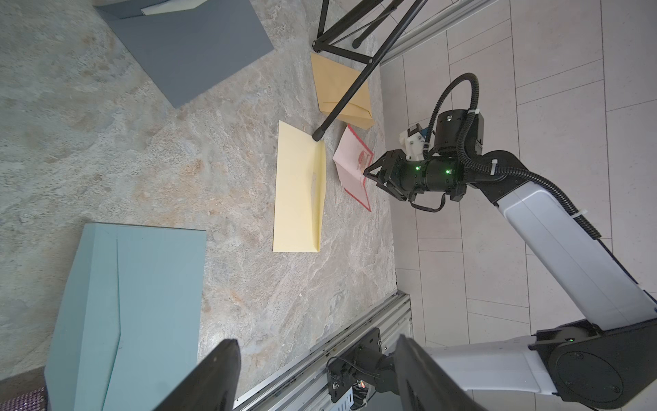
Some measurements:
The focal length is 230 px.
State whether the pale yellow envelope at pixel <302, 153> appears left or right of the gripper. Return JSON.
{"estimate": "left"}
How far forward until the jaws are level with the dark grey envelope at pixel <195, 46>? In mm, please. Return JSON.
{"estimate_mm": 311}
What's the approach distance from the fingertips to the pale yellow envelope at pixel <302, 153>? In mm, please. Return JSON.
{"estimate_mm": 384}
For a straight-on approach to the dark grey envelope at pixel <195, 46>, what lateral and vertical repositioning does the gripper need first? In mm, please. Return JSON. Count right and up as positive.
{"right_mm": -167, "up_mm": 140}
